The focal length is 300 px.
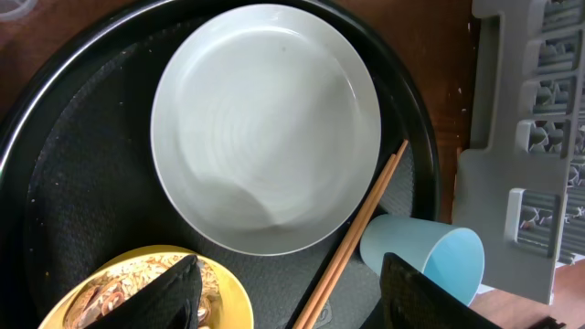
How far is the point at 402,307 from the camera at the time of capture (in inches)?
3.09

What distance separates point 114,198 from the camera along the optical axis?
19.4cm

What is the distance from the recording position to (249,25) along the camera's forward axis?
8.18 inches

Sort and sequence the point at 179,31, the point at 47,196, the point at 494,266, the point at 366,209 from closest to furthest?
the point at 47,196
the point at 179,31
the point at 366,209
the point at 494,266

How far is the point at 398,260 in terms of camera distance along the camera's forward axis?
0.09 meters

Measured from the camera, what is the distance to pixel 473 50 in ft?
1.14

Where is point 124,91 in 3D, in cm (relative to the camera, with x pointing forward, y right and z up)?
(19.0, -10.9, 4.7)

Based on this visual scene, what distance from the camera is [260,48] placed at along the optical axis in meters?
0.22

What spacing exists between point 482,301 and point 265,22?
0.46 m

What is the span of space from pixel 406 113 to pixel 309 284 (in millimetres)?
191

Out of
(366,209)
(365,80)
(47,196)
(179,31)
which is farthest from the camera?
(366,209)

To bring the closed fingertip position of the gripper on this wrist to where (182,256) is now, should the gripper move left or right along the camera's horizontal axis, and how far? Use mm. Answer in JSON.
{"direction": "left", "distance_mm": 71}

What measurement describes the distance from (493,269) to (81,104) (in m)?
0.41

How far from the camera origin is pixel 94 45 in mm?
168

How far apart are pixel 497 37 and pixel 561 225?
20.5cm

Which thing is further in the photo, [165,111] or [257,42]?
[257,42]

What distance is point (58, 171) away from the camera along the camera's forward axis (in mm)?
178

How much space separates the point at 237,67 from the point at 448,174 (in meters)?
0.27

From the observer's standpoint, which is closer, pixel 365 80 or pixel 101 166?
pixel 101 166

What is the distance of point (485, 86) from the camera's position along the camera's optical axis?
0.34m

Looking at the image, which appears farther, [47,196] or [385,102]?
[385,102]

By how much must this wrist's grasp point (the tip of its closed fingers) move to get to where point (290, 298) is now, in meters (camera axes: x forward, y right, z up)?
(0.169, -0.002, -0.085)

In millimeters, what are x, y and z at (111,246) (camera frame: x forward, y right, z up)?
(196, -122, -54)

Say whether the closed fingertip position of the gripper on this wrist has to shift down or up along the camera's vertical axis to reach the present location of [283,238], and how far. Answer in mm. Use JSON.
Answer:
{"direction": "down", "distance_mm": 28}

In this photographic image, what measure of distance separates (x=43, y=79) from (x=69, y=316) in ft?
0.45

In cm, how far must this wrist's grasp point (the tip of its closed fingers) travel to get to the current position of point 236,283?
11.8

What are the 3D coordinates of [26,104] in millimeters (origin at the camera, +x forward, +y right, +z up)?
(155, -140, 32)
